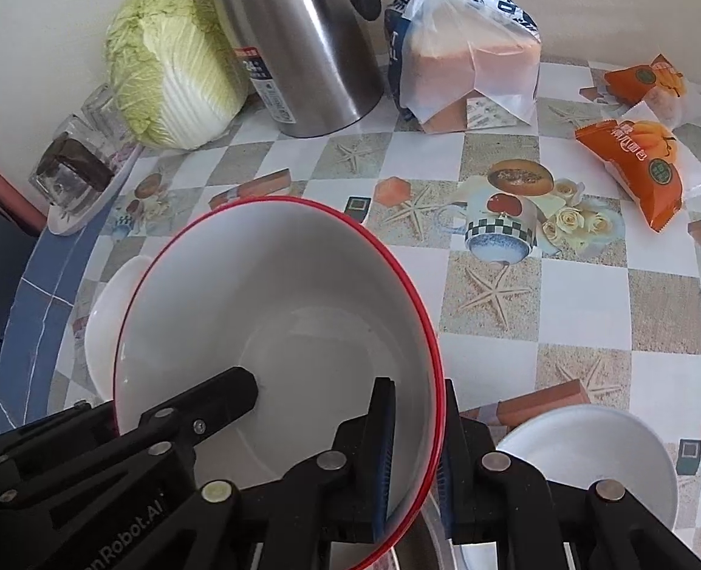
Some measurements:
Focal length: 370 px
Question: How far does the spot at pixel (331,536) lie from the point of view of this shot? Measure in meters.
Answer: 0.064 m

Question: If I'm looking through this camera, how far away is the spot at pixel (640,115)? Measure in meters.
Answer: 0.212 m

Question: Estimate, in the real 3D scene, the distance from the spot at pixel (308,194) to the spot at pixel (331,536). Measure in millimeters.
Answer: 288 mm

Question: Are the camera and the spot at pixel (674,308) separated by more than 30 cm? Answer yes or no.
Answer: no

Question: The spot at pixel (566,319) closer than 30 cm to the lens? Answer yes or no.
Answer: yes

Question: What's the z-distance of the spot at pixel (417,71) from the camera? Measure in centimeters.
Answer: 23.5 cm

